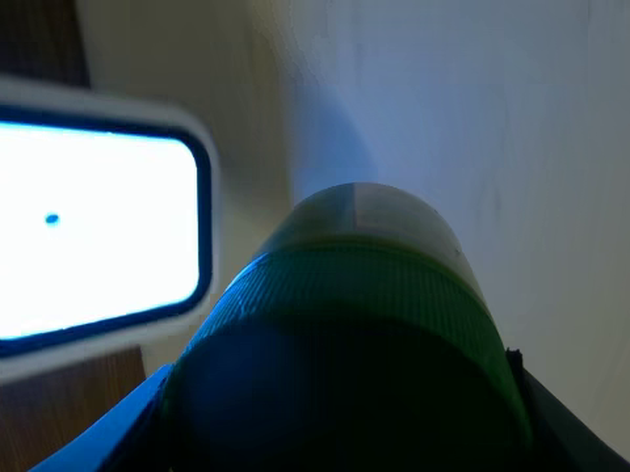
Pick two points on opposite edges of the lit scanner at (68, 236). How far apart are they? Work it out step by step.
True span ~ 8.9 cm
Endpoints: (68, 89), (68, 362)
Apparent span = 362 - 89 = 273 px
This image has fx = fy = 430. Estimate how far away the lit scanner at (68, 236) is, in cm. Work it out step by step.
Depth = focal length * true span / apparent span = 430 * 8.9 / 273 = 14.0 cm
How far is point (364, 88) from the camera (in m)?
0.18
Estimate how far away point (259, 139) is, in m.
0.20
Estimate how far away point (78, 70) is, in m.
0.21
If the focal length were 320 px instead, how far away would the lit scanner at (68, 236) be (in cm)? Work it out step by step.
Depth = focal length * true span / apparent span = 320 * 8.9 / 273 = 10.4 cm
